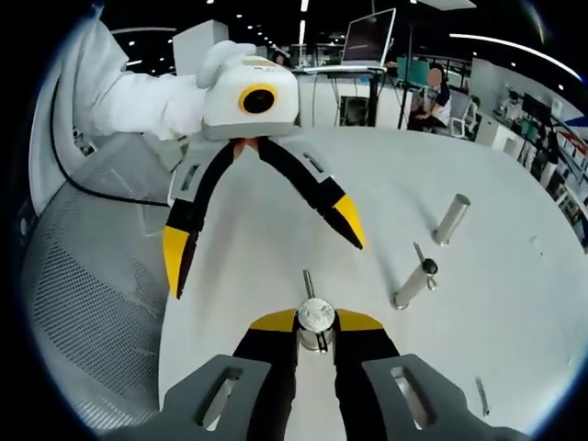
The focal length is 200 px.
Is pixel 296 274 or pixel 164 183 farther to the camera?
pixel 164 183

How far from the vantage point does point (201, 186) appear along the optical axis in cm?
12.8

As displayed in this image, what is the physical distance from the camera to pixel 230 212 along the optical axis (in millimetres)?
246

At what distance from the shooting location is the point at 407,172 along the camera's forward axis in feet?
0.99

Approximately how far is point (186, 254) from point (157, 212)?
155mm

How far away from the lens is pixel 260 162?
339mm

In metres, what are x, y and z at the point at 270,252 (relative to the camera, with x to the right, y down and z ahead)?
(-0.036, 0.028, 0.199)

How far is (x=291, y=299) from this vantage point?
0.16m

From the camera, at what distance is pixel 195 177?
125 mm

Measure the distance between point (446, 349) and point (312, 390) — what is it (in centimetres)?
12.1

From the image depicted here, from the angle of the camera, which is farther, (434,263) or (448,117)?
(448,117)

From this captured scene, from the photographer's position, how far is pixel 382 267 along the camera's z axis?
0.18m

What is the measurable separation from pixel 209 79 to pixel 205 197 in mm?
95

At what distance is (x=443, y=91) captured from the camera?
1.26m

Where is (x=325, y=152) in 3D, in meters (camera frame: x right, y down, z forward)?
(0.039, -0.137, 0.353)

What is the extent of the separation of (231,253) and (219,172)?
0.301 feet

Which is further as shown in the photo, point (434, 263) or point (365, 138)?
point (365, 138)

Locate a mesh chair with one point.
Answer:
(84,304)
